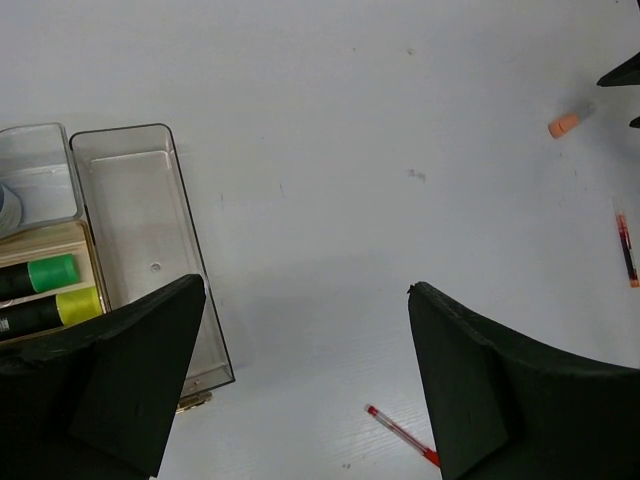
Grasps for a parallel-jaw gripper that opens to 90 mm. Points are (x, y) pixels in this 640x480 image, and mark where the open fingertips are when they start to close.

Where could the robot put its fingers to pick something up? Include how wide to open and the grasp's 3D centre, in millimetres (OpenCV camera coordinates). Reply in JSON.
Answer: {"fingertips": [[195, 371], [213, 399]], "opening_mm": 31, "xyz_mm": [-105, 129, 356]}

